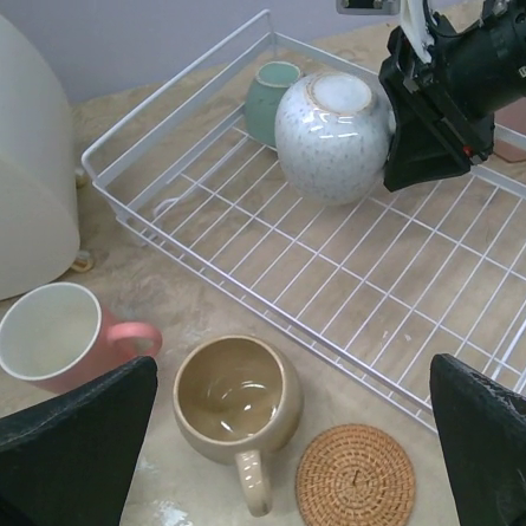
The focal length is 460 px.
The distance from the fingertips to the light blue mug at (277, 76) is 40.5cm.
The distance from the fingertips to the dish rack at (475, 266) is 37.5cm.
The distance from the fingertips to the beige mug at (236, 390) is 26.4cm.
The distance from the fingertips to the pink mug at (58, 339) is 33.2cm.
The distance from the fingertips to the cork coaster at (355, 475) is 27.5cm.
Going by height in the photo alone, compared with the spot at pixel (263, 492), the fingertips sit higher.
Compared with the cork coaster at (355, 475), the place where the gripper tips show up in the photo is higher.
